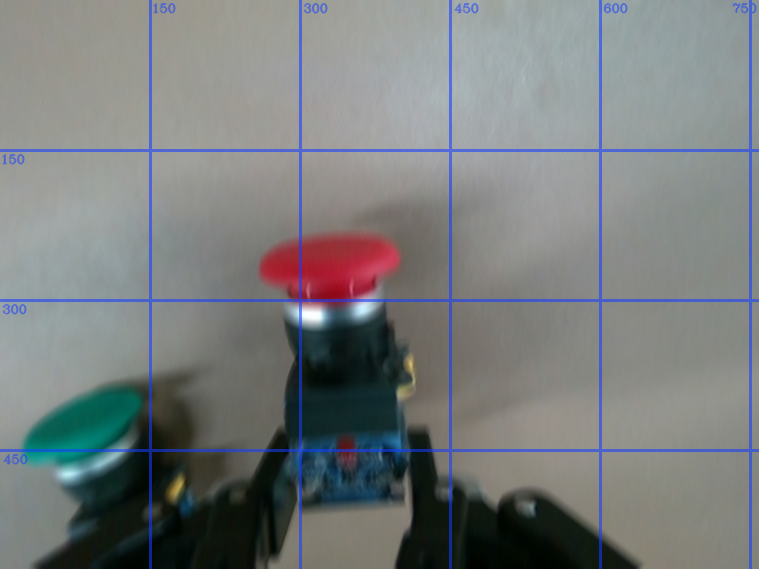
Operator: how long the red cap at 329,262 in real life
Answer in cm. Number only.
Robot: 4.1
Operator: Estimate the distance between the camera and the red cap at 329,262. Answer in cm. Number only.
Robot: 12.8
